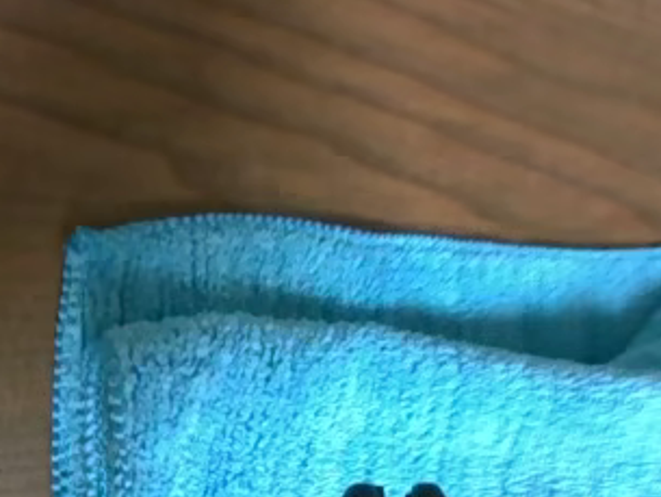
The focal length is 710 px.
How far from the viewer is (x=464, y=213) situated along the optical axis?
0.219 meters

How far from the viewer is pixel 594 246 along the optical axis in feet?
0.833

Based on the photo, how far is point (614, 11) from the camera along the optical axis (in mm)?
258

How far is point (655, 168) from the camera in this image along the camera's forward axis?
10.81 inches

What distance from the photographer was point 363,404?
0.592 ft

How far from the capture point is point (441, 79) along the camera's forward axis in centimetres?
21.3

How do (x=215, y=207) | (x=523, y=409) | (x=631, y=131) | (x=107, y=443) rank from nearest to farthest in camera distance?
(x=107, y=443), (x=215, y=207), (x=523, y=409), (x=631, y=131)

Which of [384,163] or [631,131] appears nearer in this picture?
[384,163]

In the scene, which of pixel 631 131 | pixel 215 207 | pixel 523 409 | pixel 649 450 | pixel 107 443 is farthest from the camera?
pixel 631 131

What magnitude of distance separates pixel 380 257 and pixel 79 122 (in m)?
0.086

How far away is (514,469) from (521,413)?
1.7 centimetres

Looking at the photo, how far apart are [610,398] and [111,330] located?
0.490ft

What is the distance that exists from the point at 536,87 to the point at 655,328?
0.332 feet

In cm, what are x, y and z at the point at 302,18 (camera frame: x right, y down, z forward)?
(-0.7, -6.0, 18.7)

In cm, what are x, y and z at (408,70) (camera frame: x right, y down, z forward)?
(2.3, -5.2, 20.6)

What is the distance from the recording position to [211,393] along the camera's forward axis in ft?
0.522

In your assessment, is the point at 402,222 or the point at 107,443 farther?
the point at 402,222

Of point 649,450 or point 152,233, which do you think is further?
point 649,450

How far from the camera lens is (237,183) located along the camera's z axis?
0.178 m

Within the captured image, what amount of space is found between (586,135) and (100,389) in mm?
186

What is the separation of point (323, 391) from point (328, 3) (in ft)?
0.335

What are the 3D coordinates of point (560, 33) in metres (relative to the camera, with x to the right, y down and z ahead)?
(0.080, -0.075, 0.242)

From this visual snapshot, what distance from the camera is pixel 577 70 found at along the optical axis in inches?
9.73
